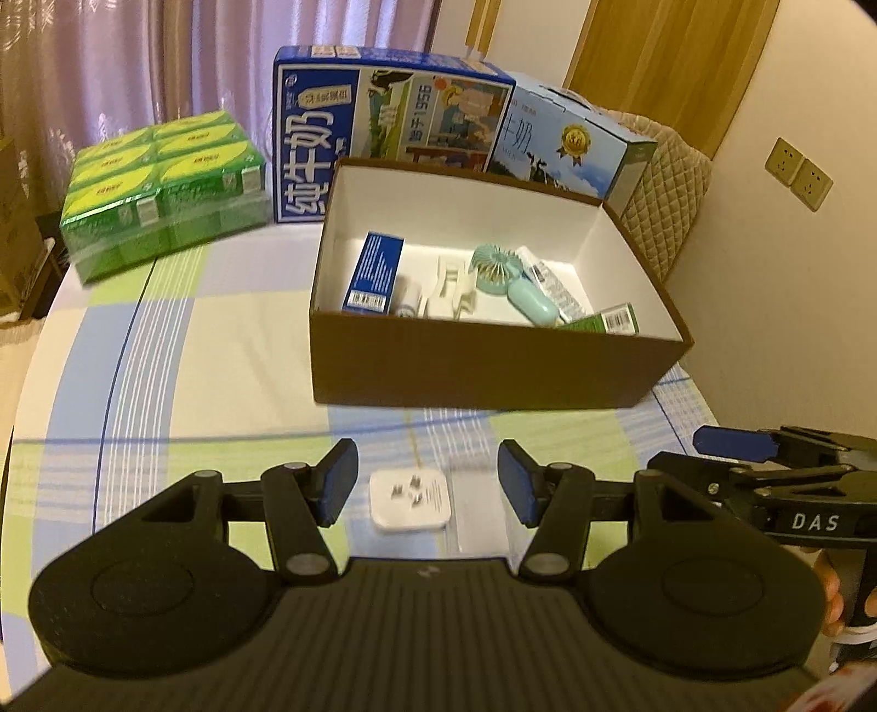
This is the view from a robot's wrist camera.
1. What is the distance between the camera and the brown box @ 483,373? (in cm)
33.1 cm
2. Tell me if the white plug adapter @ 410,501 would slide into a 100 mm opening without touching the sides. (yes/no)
Yes
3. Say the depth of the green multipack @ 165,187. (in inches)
14.3 in
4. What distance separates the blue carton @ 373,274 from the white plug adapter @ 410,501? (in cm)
20.4 cm
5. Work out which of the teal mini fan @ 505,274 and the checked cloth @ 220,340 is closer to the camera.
The checked cloth
